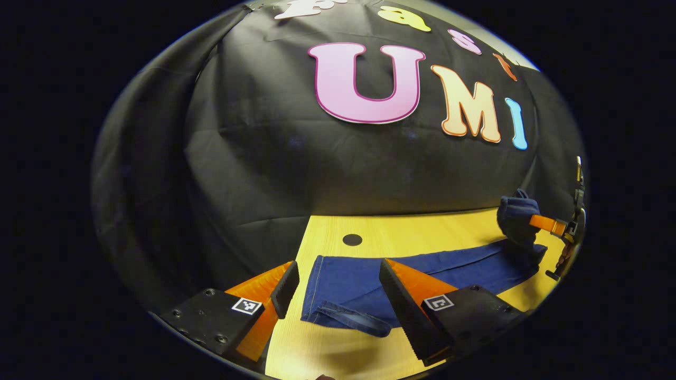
Tell me how far into the scene point (431, 272) sits, measured from the camera. Use centimeters. Return JSON. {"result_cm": 28.7}
Tell me how far into the scene point (348, 179) sits, measured from the camera. Use centimeters. Return JSON. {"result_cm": 49.8}
Tell me how far into the scene point (421, 223) sits, measured from the camera. Use centimeters. Return JSON. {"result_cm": 50.6}
Tell me how far into the scene point (335, 294) sits, measured from the camera. Use centimeters. Return JSON. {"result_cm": 26.8}
